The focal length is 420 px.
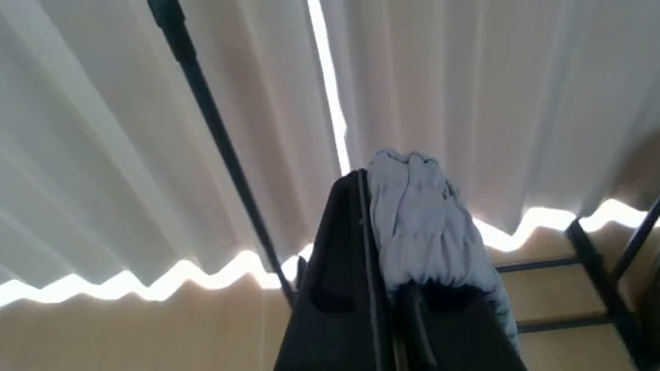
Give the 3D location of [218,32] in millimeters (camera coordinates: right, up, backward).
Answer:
(-191, 262, -738)

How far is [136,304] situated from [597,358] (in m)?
1.201

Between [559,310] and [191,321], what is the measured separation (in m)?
0.952

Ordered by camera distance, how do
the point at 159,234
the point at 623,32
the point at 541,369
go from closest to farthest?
the point at 623,32 → the point at 541,369 → the point at 159,234

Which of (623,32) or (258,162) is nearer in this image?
(623,32)

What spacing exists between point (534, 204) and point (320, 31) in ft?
2.342

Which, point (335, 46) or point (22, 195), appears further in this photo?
point (22, 195)

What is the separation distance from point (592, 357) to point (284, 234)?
2.593ft

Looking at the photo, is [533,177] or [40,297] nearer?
[533,177]

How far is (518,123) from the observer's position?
0.878m

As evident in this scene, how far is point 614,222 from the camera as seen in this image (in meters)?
1.066

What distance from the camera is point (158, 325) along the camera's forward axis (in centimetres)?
115.7

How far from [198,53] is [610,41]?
2.428 ft

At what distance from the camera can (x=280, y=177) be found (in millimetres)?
1008

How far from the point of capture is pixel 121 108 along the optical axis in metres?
0.813

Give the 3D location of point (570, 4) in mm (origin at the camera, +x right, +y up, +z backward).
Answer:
(406, 306, -706)

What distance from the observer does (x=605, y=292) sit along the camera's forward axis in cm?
96.6

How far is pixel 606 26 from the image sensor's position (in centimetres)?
73.9

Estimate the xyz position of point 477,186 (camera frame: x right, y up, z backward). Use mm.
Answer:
(365, -3, -1037)

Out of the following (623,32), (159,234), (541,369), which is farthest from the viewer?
(159,234)

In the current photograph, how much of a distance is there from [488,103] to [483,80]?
0.191ft

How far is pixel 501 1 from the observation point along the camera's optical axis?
718 millimetres

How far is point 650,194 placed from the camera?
3.365ft
